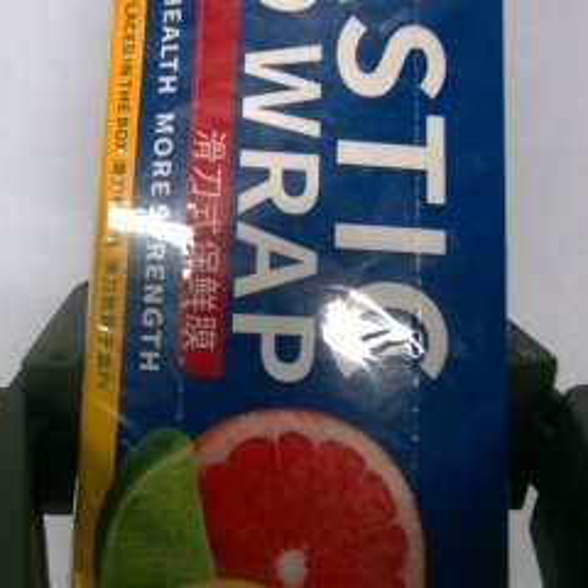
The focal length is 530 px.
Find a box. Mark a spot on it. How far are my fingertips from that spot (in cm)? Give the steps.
Where the fingertips would meet: pixel (276, 324), depth ≈ 11.2 cm
Box: pixel (295, 422), depth ≈ 6.9 cm
Ahead = object depth - fingertip depth = 6.9 - 11.2 = -4.3 cm
Right of the fingertips ≈ -0.1 cm
Down from the fingertips ≈ 1.0 cm
Total distance = √(ahead² + right² + down²) = √((-4.3)² + (-0.1)² + 1.0²) = 4.4 cm
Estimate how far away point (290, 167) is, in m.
0.073
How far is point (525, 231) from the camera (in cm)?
13.9
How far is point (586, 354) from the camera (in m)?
0.136
